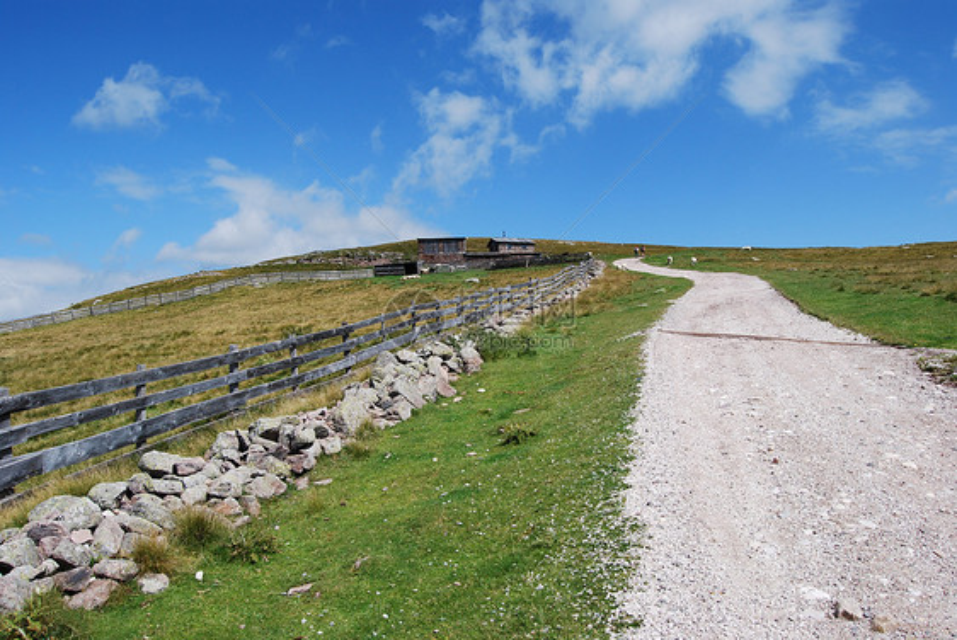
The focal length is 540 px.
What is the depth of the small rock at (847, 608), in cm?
435.9
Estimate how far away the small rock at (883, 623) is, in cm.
414.5
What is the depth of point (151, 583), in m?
6.24
